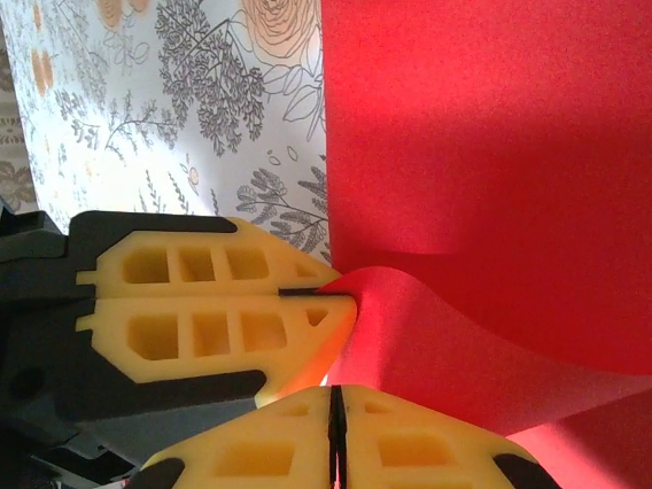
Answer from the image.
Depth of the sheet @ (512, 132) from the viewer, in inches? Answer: roughly 3.2 inches
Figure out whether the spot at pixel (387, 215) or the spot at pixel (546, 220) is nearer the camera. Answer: the spot at pixel (546, 220)
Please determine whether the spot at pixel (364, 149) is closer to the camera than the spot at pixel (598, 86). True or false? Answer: false
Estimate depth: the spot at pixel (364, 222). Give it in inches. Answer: roughly 4.5 inches
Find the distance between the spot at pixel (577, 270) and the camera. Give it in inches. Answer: roughly 3.0 inches
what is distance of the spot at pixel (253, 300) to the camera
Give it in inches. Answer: roughly 4.2 inches
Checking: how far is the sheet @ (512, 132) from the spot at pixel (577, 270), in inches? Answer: roughly 1.1 inches
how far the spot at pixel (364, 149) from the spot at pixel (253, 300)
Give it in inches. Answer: roughly 1.8 inches
